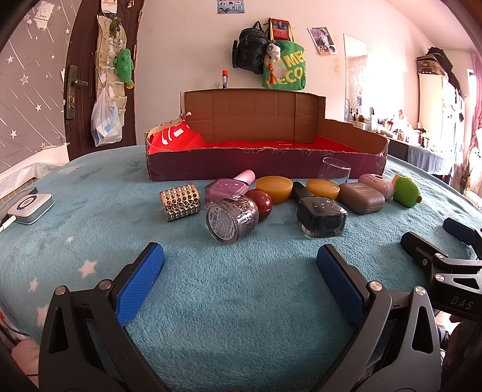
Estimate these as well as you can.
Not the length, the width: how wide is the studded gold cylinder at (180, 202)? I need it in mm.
Something like 31 mm.
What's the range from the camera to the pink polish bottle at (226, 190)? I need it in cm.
It's roughly 16.3 cm from the lens.
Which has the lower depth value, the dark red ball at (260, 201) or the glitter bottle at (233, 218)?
Looks like the glitter bottle.
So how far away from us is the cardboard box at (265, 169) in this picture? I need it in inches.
That's 8.7 in.
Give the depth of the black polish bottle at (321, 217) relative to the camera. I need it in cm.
Roughly 12.0 cm.
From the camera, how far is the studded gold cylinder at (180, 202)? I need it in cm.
14.0 cm from the camera.
